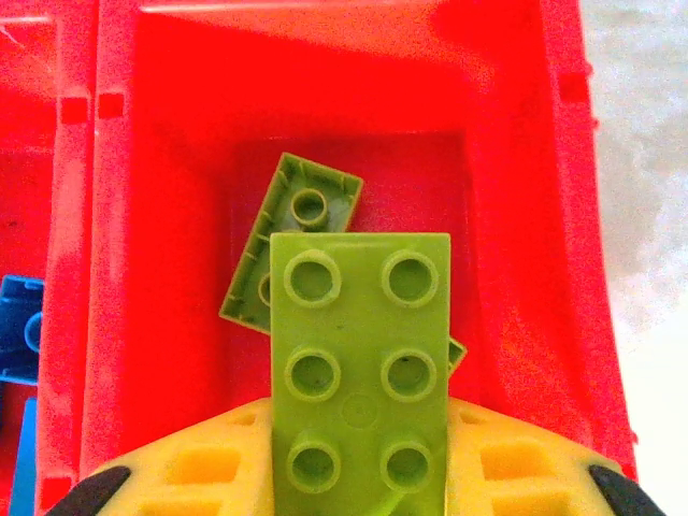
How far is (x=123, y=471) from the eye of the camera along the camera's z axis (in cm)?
6.2

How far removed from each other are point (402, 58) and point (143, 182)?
8.1cm

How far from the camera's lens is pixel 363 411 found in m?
0.07

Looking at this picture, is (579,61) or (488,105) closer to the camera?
(579,61)

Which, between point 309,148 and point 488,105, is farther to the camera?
point 309,148

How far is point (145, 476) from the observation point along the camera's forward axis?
61 mm

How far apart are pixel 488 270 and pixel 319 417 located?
0.324ft

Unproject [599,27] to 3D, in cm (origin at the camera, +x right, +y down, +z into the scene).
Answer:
(11.3, -10.4, 18.5)

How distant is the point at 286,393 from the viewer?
74mm

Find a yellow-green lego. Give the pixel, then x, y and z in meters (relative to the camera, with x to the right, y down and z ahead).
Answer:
(360, 366), at (0.003, 0.018, 0.073)

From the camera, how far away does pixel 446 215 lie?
172mm

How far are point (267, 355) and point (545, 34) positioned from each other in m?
0.14

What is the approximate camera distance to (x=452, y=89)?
5.60 inches

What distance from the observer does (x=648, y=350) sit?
0.17 meters

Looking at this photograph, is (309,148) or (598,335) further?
(309,148)

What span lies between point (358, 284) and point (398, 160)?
4.51 inches

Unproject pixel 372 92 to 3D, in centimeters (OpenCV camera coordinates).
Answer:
(1.0, -5.7, 14.3)

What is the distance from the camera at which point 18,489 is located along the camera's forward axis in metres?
0.13
